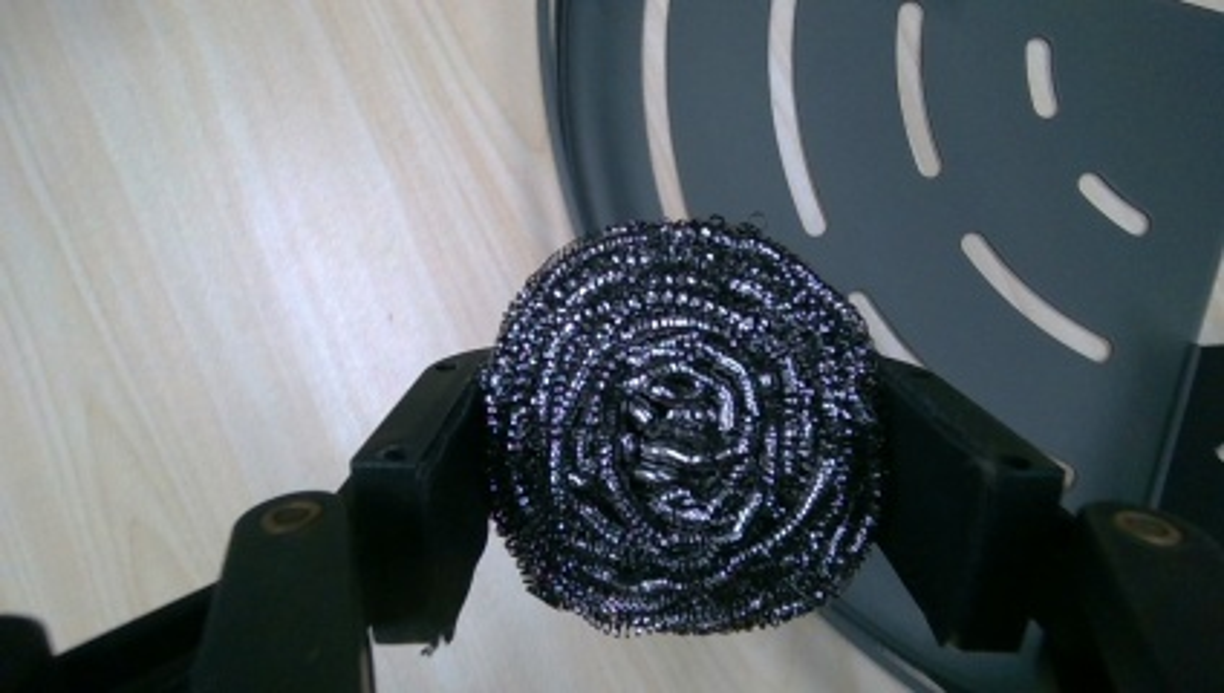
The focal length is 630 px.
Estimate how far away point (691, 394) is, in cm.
7.1
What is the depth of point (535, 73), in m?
0.201
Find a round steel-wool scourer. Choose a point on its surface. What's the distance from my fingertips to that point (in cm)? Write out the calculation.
Where the fingertips would meet: pixel (660, 382), depth ≈ 11.2 cm
Round steel-wool scourer: pixel (676, 379), depth ≈ 7.1 cm
Forward = object depth - fingertip depth = 7.1 - 11.2 = -4.1 cm
Right of the fingertips ≈ -0.1 cm
Down from the fingertips ≈ -0.3 cm
Total distance = √(forward² + right² + down²) = √((-4.1)² + (-0.1)² + (-0.3)²) = 4.1 cm
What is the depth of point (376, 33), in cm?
20.4
